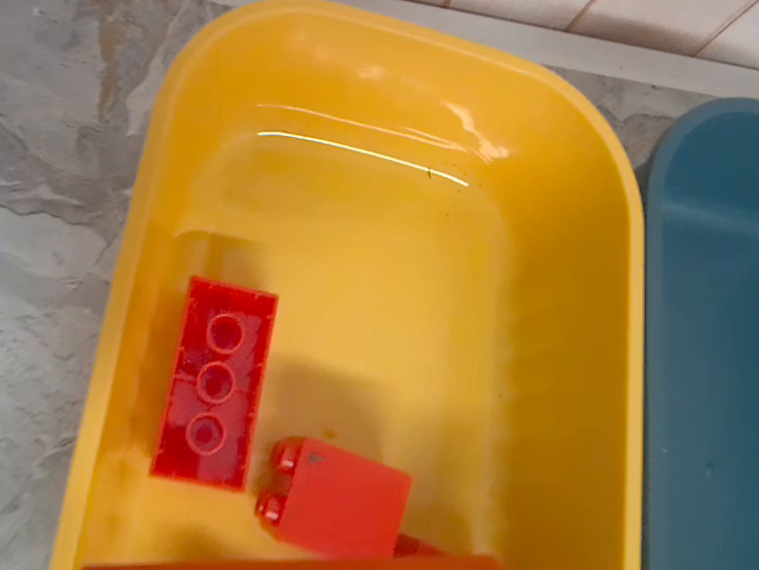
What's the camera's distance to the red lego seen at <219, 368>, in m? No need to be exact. Approx. 0.22 metres
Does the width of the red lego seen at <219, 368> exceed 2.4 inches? No
